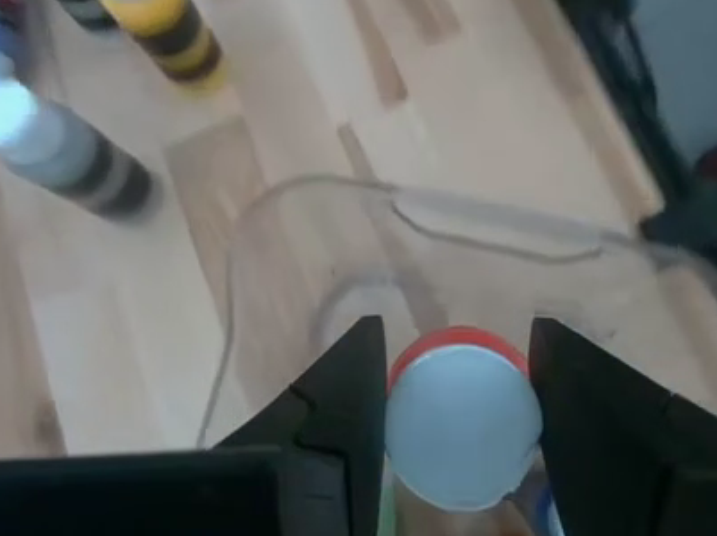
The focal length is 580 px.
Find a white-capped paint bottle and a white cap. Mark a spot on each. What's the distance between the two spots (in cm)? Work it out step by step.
White-capped paint bottle: at (52, 149), depth ~ 22.2 cm
White cap: at (9, 120), depth ~ 20.6 cm
Gap in the image plane ~ 0.9 cm
Depth gap = 22.2 - 20.6 = 1.6 cm
Total distance = sqrt(gap in the image plane**2 + depth gap**2) = sqrt(0.9**2 + 1.6**2) = 1.8 cm
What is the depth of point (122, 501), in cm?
3.5
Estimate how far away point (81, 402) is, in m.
0.28
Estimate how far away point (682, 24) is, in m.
1.15
